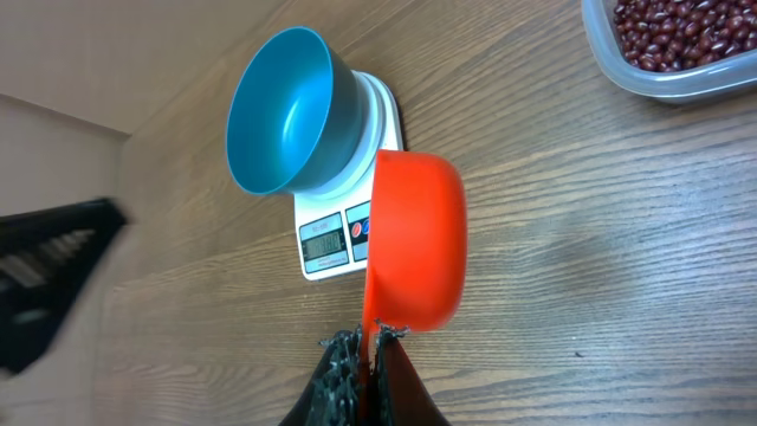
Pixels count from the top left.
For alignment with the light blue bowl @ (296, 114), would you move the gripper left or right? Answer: Left.
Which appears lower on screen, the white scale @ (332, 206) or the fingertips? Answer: The fingertips.
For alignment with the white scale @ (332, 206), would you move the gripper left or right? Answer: Left.
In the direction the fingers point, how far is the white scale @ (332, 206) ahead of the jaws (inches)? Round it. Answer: 12 inches.
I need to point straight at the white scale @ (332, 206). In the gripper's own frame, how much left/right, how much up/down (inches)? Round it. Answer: Left by 2 inches, down by 4 inches.
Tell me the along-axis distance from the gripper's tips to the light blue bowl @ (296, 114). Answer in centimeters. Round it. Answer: 38 centimeters.
